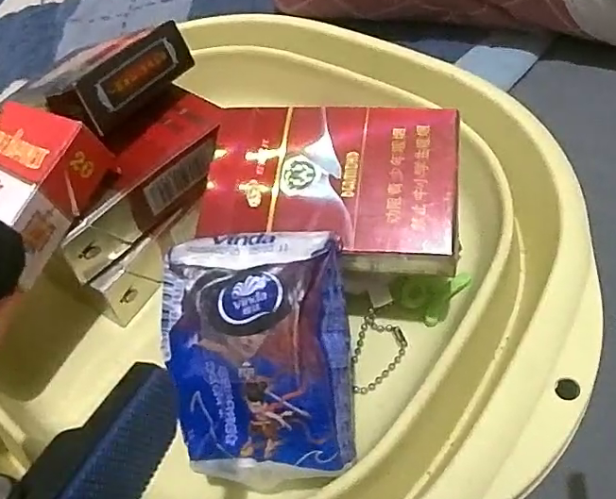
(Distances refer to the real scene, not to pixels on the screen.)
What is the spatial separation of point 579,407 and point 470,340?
4.0 cm

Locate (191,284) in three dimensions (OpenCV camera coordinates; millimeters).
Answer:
(-35, 11, 173)

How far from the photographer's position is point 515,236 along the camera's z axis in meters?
0.20

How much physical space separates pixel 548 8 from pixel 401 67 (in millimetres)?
109

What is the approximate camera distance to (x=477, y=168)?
233mm

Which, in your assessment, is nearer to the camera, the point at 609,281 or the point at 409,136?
the point at 409,136

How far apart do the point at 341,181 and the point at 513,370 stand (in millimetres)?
81

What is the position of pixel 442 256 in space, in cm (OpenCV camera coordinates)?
(4.1, 0.2, 17.6)

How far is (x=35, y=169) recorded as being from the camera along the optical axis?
0.591 ft

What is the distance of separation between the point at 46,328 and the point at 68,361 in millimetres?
19

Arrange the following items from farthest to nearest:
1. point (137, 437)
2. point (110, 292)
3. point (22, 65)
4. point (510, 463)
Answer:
point (22, 65) > point (110, 292) > point (510, 463) > point (137, 437)

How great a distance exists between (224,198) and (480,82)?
13.2cm

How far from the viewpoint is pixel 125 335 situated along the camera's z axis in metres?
0.22

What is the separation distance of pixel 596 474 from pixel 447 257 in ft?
0.30

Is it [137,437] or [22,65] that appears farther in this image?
[22,65]

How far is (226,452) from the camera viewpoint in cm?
16.7

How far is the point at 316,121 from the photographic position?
20.2cm

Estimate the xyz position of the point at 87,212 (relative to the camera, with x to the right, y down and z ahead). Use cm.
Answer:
(-8.0, -1.2, 19.8)

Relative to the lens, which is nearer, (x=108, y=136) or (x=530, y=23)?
(x=108, y=136)

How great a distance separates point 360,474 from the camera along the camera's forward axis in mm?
150

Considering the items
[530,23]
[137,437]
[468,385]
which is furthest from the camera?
[530,23]

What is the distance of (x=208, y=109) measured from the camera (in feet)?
0.76

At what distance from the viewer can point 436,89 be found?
254 mm
